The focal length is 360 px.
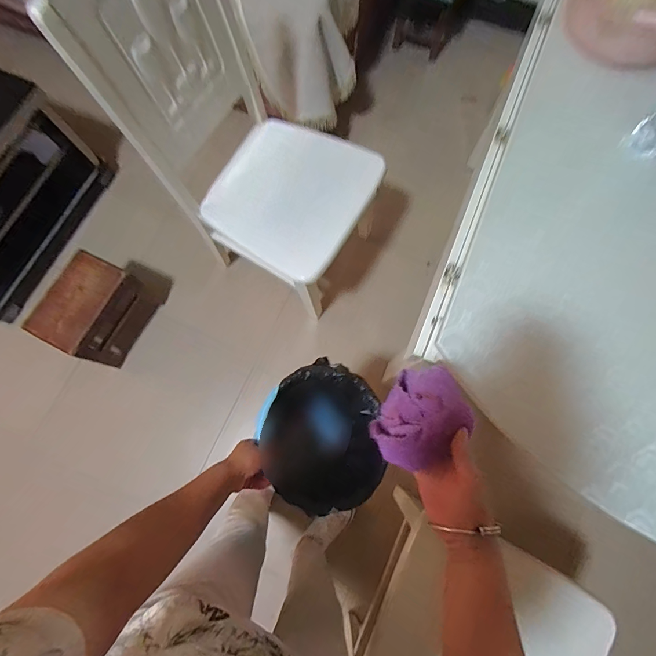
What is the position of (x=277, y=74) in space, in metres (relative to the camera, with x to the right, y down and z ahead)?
(-0.174, -0.880, 1.262)

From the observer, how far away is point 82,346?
1127 millimetres

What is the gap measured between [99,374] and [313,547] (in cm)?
105.8

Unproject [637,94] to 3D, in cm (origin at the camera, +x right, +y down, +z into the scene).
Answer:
(60.0, -45.1, 70.4)

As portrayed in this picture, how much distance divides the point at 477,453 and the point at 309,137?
113.2 centimetres

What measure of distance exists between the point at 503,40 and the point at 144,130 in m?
1.579

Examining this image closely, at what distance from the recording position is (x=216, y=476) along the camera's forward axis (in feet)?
1.681

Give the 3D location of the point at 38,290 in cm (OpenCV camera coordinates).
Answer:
(-113.2, -14.6, 142.2)

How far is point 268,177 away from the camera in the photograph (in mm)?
1020

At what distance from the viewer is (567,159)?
812 mm

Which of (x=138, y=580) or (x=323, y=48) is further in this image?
(x=323, y=48)

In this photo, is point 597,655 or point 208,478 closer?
point 208,478

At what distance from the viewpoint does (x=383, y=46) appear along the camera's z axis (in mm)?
1575

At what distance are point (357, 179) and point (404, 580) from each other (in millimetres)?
972

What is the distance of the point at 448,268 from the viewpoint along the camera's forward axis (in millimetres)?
714

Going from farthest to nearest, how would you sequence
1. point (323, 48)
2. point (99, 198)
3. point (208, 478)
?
point (99, 198) > point (323, 48) > point (208, 478)

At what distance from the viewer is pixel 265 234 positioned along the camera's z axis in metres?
1.032

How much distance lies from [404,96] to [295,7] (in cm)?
58.0

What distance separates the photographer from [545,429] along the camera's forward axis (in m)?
0.547

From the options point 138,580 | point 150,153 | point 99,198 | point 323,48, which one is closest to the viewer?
point 138,580

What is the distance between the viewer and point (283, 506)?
1342mm

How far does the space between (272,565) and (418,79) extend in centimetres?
194.9
